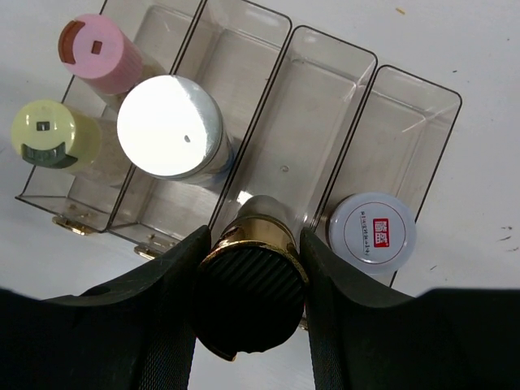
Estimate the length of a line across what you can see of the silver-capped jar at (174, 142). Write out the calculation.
Physical span: about 5.5 cm
Endpoints: (168, 180), (186, 79)
Apparent span = sqrt((186 - 168)^2 + (180 - 79)^2) = 103 px
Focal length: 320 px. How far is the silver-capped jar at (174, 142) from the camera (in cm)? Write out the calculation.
Depth = focal length * physical span / apparent span = 320 * 5.5 / 103 = 17.1 cm
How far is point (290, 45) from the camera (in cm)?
32.3
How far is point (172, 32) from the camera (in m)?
0.329
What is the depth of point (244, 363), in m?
0.314
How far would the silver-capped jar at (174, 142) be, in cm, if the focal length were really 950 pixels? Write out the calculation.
Depth = focal length * physical span / apparent span = 950 * 5.5 / 103 = 50.7 cm
